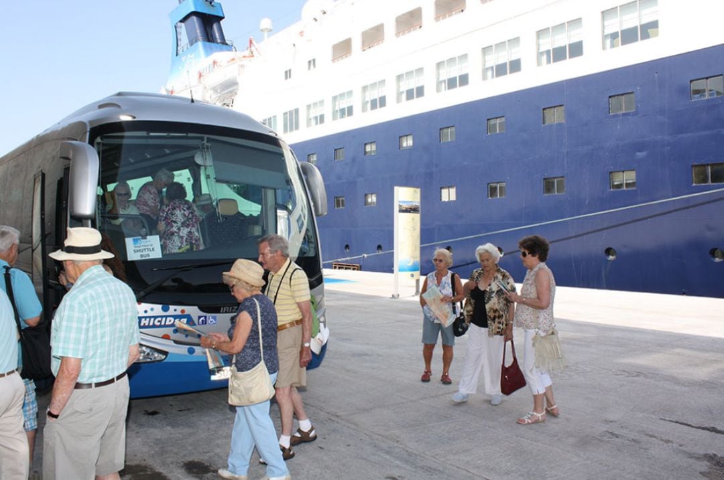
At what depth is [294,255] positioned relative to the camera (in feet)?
18.7

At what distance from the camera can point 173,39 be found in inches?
1359

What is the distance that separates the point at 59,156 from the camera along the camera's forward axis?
5.01m

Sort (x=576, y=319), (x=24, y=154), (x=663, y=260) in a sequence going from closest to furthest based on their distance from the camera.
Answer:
(x=24, y=154) → (x=576, y=319) → (x=663, y=260)

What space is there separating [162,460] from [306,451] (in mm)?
1048

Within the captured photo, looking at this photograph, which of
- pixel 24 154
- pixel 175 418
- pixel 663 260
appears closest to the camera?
pixel 175 418

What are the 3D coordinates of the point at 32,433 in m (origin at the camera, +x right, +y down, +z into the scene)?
(-2.14, 1.26, 3.83)

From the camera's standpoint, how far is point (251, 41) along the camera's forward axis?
29.2 metres

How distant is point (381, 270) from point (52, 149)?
1637cm

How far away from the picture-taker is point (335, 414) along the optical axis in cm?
541

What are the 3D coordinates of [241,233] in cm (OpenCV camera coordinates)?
(-112, -6, 550)

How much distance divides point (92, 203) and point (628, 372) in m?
6.00

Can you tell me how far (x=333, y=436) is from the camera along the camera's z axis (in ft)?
15.8

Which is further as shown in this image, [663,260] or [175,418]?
[663,260]

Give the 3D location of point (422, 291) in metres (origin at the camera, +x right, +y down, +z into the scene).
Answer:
(0.68, 0.58, 6.59)

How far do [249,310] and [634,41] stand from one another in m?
14.2

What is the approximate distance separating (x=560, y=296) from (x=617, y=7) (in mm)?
7533

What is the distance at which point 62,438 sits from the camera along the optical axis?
9.43 ft

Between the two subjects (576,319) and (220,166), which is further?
(576,319)

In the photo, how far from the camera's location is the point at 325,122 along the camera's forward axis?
79.3 ft

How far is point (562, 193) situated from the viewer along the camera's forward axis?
15727 mm

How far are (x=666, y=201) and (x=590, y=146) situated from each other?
2.37 metres
